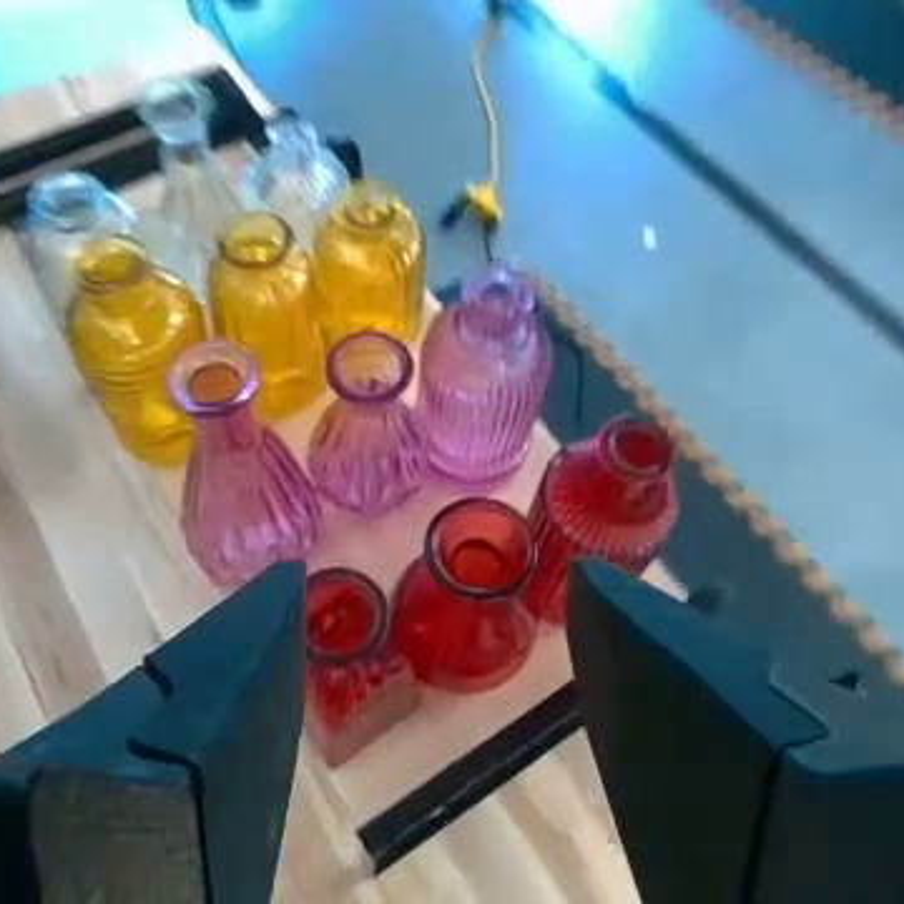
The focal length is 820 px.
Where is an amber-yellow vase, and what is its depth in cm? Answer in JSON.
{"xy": [136, 325], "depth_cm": 37.5}
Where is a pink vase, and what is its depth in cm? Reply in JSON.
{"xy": [488, 350], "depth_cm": 35.6}
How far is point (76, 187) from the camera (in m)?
0.431
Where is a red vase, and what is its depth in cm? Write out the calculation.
Location: (606, 505)
Opposite edges: (530, 517), (673, 522)
Span in pixels = √((673 - 530)² + (522 - 517)²) = 143 px
Real span ≈ 5.8 cm
Distance = focal length · real span / span in pixels = 820 · 5.8 / 143 = 33.3 cm
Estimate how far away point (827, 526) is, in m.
1.500
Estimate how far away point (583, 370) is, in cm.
167.1
